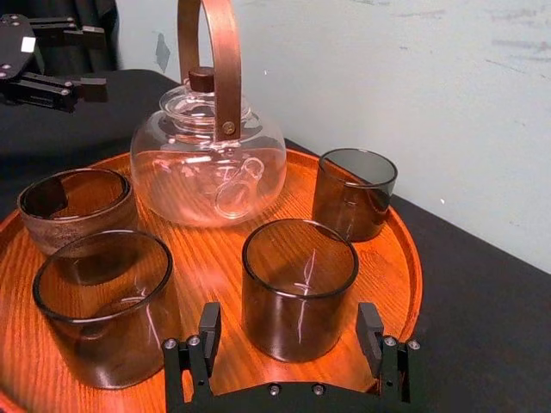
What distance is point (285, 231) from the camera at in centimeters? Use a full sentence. The estimated depth of point (285, 231) from the camera is 22.3 centimeters.
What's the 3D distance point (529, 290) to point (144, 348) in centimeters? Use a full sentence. Measured point to point, point (529, 290) and point (144, 348) are 28.0 centimeters apart.
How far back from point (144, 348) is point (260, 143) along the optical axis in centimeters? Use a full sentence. Point (260, 143) is more remote from the camera than point (144, 348) by 11.1 centimeters.
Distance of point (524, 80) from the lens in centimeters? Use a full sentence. Seen from the camera, point (524, 80) lies at a depth of 25.9 centimeters.
